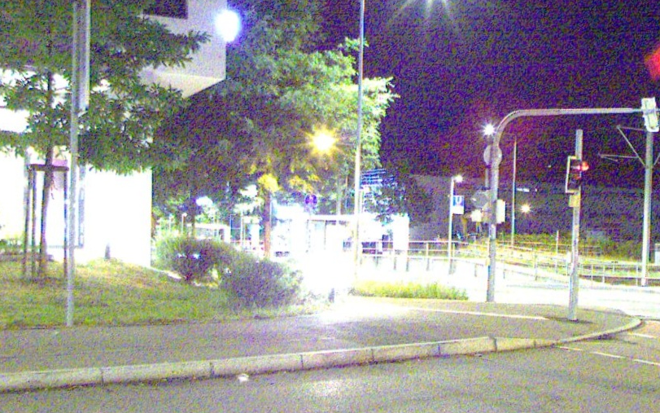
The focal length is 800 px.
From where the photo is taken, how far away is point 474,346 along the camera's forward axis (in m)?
10.3

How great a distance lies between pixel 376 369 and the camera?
835cm

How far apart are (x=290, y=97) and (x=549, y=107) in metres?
9.84

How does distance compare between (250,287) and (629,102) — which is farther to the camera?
(629,102)

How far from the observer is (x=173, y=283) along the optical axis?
50.7 ft

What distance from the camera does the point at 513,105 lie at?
2271 cm

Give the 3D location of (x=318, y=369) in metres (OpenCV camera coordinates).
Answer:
(-0.12, 1.61, 8.17)

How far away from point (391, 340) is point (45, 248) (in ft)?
31.6

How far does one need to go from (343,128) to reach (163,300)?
21.0 meters

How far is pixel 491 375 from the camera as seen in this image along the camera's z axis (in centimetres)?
810

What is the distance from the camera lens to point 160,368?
302 inches

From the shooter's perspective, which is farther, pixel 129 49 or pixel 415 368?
pixel 129 49

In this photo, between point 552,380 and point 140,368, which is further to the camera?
point 552,380

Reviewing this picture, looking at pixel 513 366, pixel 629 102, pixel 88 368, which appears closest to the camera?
pixel 88 368

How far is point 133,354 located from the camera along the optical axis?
786 cm

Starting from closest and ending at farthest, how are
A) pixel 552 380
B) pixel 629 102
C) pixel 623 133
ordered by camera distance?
pixel 552 380
pixel 629 102
pixel 623 133

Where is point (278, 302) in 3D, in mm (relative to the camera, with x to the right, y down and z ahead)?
(-773, 1397, 11994)

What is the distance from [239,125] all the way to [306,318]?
66.6 feet

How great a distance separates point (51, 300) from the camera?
11.8 m

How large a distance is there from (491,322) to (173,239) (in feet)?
25.6

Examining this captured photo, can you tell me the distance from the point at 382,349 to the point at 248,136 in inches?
869

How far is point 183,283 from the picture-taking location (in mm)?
15574

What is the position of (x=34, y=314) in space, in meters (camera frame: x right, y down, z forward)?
(-3.57, 1.26, 9.58)
